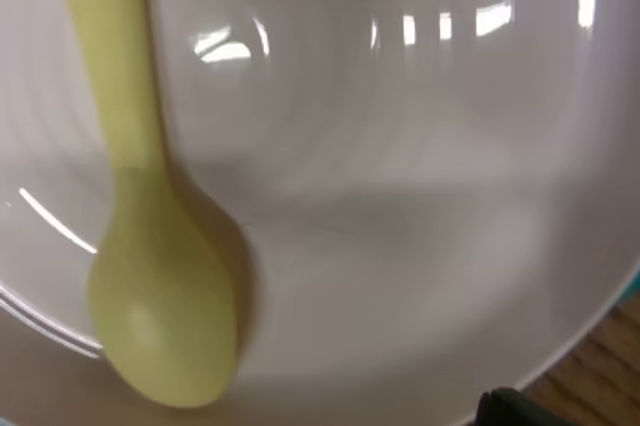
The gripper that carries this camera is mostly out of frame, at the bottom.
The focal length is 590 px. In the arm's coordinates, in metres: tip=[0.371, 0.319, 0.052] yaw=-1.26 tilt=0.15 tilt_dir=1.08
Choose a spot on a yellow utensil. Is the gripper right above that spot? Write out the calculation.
Yellow utensil: at (159, 277)
Where the gripper would land: (254, 284)
Offset right in the image ≈ -0.022 m
Offset up in the image ≈ 0.004 m
Image right, in the arm's axes = (cos(yaw), sin(yaw)) = (cos(-1.26), sin(-1.26)) = (0.306, -0.952)
Image up, in the arm's axes = (-sin(yaw), cos(yaw)) = (0.952, 0.306)
Move = offset right * image right + offset up * image up = -0.022 * (0.306, -0.952) + 0.004 * (0.952, 0.306) = (-0.003, 0.022) m
New position = tip + move = (0.371, 0.319) + (-0.003, 0.022) = (0.368, 0.341) m
Distance to move = sqrt((-0.003)^2 + 0.022^2) = 0.022 m
Lined up (within 0.02 m)? 0.022 >= 0.02, so no
